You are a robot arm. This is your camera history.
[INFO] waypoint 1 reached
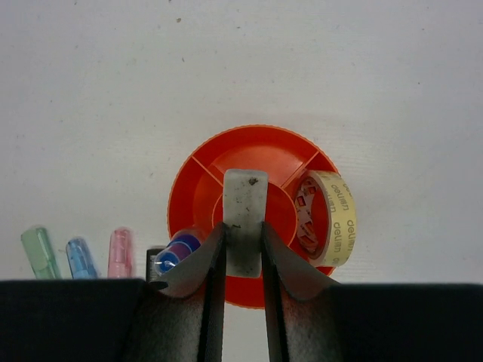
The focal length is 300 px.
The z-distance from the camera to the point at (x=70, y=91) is 35.5 cm.
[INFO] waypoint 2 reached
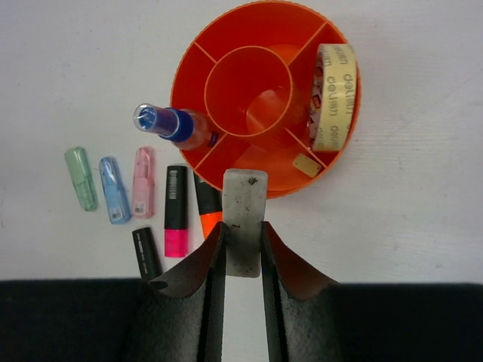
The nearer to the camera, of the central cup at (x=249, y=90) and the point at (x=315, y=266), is the central cup at (x=249, y=90).
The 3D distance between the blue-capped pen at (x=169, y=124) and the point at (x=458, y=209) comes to 26.0 cm.
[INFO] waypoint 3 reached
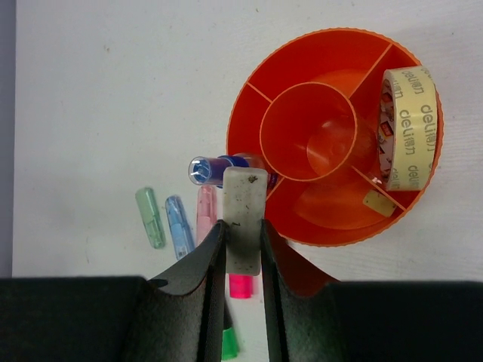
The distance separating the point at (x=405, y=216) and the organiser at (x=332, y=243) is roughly 10.1 cm.
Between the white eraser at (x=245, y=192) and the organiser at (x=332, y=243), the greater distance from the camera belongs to the organiser.
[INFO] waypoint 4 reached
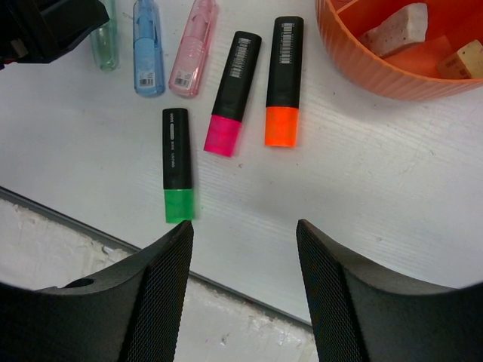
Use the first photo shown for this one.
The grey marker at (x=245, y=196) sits 14.1 cm from the camera.
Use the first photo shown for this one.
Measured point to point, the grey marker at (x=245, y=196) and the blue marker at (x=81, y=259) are 28.8 cm apart.
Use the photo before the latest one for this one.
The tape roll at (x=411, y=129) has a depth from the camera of 14.1 cm.
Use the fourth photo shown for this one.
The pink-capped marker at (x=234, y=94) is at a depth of 24.9 cm.
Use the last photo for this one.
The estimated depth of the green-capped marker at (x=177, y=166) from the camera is 26.7 cm.
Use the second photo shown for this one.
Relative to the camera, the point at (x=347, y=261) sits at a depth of 29.5 cm.
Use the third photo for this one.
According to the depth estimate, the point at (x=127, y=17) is 44.6 cm from the camera.
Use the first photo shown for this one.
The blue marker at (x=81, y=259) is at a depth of 34.0 cm.
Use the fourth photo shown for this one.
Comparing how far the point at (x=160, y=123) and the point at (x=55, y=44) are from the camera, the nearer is the point at (x=55, y=44).
